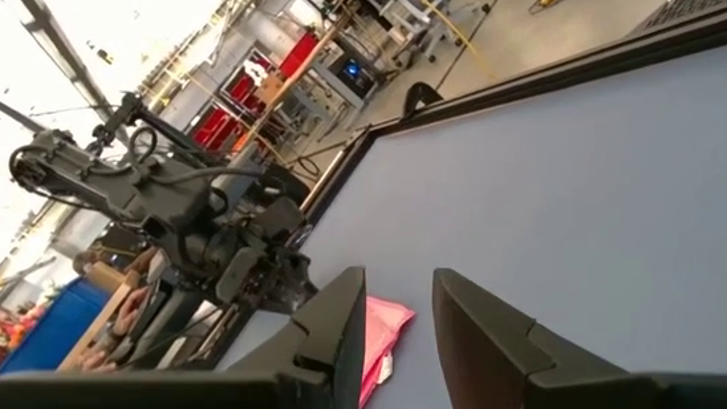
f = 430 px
distance camera pixel 386,268
Reply in plain English. Pixel 386,268 sits about 46.7 cm away.
Say whether pixel 487,105 sits closer to the lens than pixel 646,109 does. (yes/no) No
camera to pixel 52,318 distance pls
Reply in plain English. Close to 203.8 cm.
Of pixel 434,113 and pixel 406,238, which one is farther from the camera? Reply in plain English. Pixel 434,113 is more distant.
From pixel 406,238, how far is pixel 52,318? Reply in plain English. My estimate is 226.4 cm.
